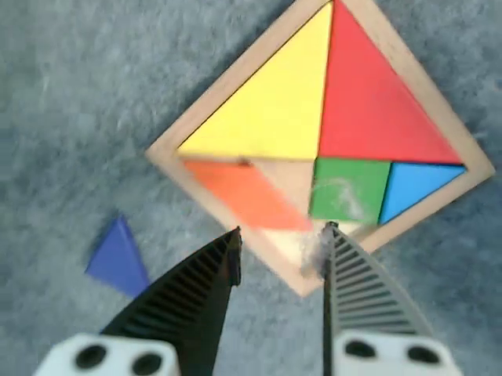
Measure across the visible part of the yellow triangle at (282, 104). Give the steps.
Real size ≈ 4.3 cm
Edge pixels: (253, 75), (319, 143)
Size in the image = √((319 - 253)² + (143 - 75)²) = 95 px
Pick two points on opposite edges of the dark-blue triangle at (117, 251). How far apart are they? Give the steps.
Real size ≈ 3.3 cm
Edge pixels: (96, 240), (144, 265)
Size in the image = √((144 - 96)² + (265 - 240)²) = 54 px
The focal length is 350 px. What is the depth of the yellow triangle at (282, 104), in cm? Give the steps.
Depth = focal length · real size / size in the image = 350 · 4.3 / 95 = 15.8 cm
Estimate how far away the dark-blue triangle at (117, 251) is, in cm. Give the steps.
Depth = focal length · real size / size in the image = 350 · 3.3 / 54 = 21.4 cm
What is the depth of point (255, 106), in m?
0.162
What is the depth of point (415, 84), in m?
0.154
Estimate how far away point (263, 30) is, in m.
0.157
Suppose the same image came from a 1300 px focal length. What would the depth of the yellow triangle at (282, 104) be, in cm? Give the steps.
Depth = focal length · real size / size in the image = 1300 · 4.3 / 95 = 58.8 cm
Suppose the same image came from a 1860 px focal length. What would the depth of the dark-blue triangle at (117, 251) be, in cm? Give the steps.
Depth = focal length · real size / size in the image = 1860 · 3.3 / 54 = 113.7 cm
